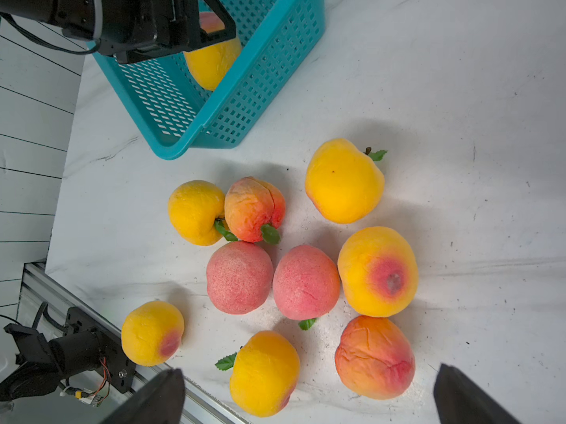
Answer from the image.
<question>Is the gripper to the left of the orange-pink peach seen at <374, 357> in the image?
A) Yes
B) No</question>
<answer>A</answer>
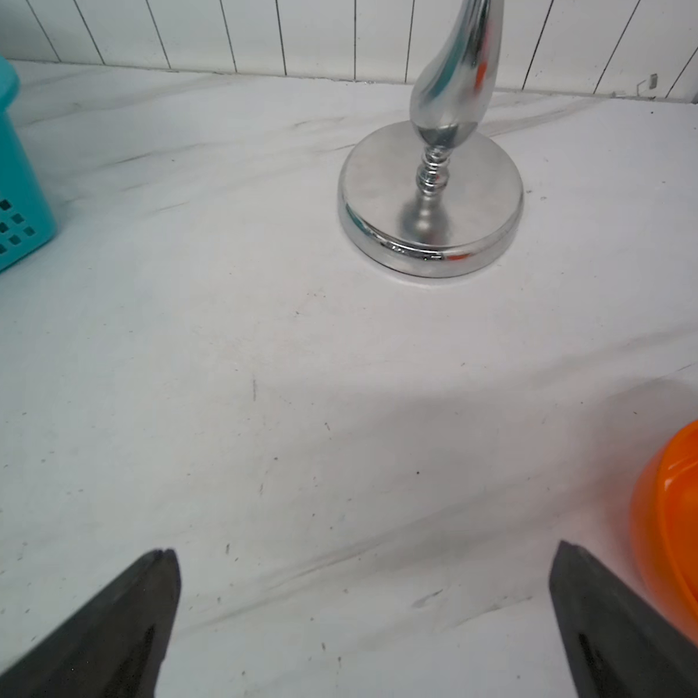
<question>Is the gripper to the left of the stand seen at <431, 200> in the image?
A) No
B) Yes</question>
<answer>B</answer>
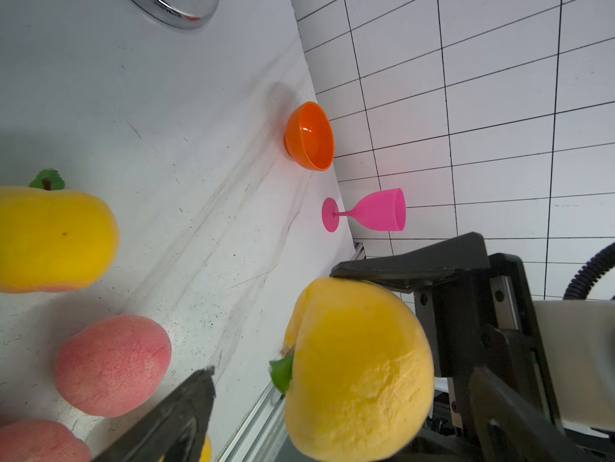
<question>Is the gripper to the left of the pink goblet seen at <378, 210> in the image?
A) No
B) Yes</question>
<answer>B</answer>
